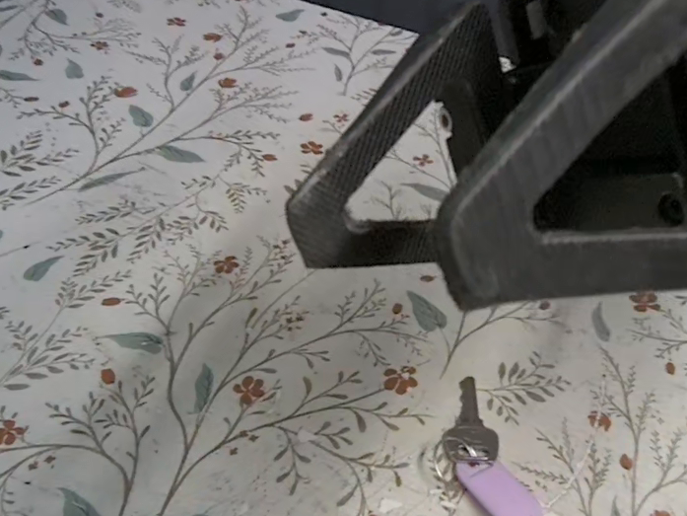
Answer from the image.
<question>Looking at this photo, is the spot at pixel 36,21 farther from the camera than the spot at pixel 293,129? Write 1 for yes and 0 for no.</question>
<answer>1</answer>
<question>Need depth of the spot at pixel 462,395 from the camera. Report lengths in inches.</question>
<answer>Somewhere near 13.0 inches.</answer>
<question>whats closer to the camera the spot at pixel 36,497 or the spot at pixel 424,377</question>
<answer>The spot at pixel 36,497 is in front.</answer>
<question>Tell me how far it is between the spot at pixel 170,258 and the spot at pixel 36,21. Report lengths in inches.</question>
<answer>roughly 12.5 inches</answer>
